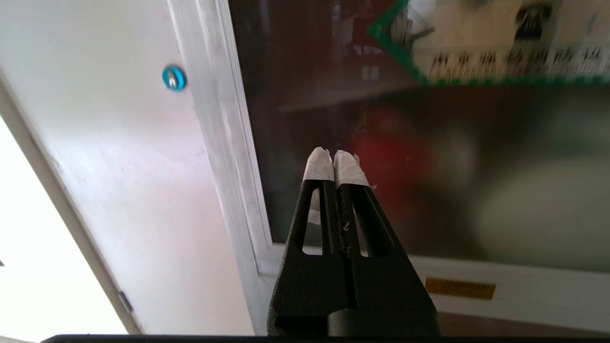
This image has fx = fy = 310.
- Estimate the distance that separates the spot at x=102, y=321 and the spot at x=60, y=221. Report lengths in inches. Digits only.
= 19.0
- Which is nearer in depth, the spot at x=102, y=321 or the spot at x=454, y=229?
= spot at x=454, y=229
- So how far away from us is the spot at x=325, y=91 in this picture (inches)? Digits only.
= 13.5
